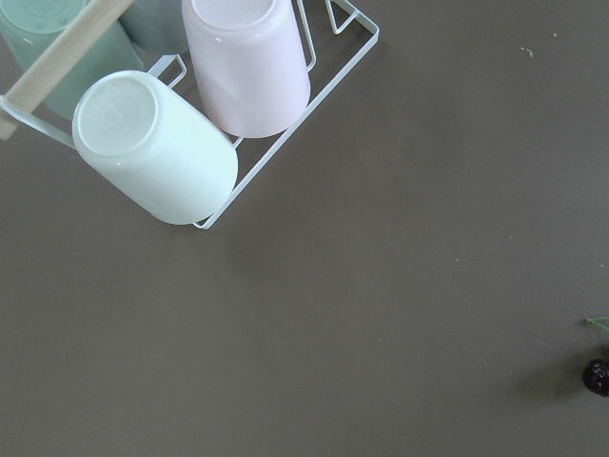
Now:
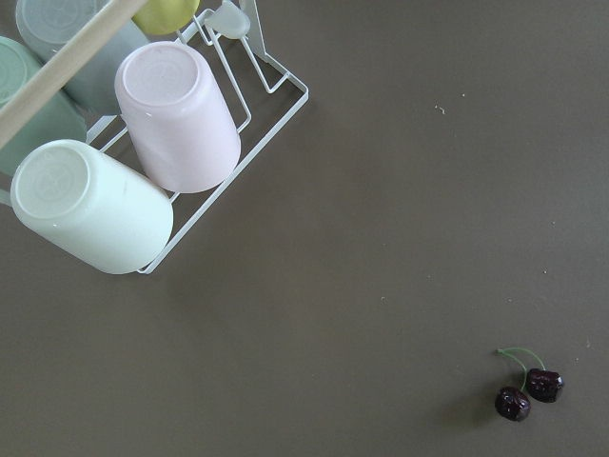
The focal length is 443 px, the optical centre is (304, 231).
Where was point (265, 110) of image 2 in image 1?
[331, 54]
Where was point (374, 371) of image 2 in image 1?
[446, 338]
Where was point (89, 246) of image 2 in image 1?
[154, 189]
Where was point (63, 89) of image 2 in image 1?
[121, 20]
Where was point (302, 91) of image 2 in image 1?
[370, 32]
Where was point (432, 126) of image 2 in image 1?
[518, 69]
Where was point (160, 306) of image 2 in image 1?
[219, 262]
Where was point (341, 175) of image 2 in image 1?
[413, 125]
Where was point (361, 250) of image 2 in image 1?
[434, 207]
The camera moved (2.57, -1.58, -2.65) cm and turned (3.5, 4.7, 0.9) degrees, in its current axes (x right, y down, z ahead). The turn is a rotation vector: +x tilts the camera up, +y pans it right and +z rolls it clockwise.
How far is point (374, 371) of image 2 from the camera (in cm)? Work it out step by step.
Same point in image 1: (446, 338)
Lens distortion: small
Corrected for the turn = (446, 338) rotated by (-3.5, -4.7, -0.9) degrees = (411, 362)
Parallax in x = 411 - 374 = 37 px
Pixels from centre = 411 - 304 = 107 px
Depth = (focal length × move right - pixels from centre × move ahead) / parallax = (443 × 2.57 - 107 × (-2.65)) / 37 = (1138.51 - (-283.55)) / 37 = 1422.06 / 37 = 38.4 cm
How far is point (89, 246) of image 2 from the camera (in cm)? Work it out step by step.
Same point in image 1: (154, 189)
Lens distortion: small
Corrected for the turn = (154, 189) rotated by (-3.5, -4.7, -0.9) degrees = (112, 218)
Parallax in y = 218 - 246 = -28 px
Pixels from centre = 218 - 231 = -13 px
Depth = (focal length × move down - pixels from centre × move ahead) / parallax = (443 × (-1.58) - (-13) × (-2.65)) / (-28) = (-699.94 - 34.45) / (-28) = -734.39 / (-28) = 26.2 cm
